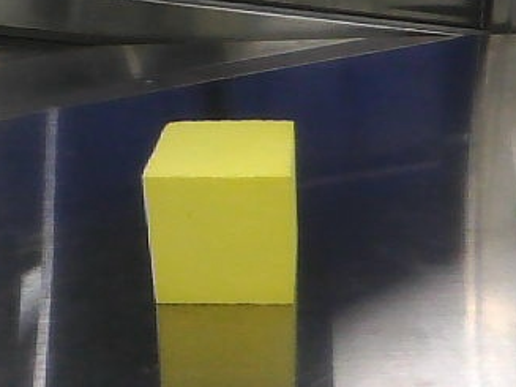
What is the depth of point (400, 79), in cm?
83.4
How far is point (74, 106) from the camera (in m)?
0.786
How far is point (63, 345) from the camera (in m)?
0.310
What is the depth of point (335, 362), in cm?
29.6
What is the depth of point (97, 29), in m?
0.716
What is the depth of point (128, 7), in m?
0.719
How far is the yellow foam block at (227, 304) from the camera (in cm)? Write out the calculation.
Physical size: about 5.9 cm
Edge pixels: (157, 304), (297, 304)
Size in pixels = 297 - 157 = 140 px
Focal length: about 780 px
Distance from the camera = focal length * physical size / size in pixels = 780 * 5.9 / 140 = 32.9 cm
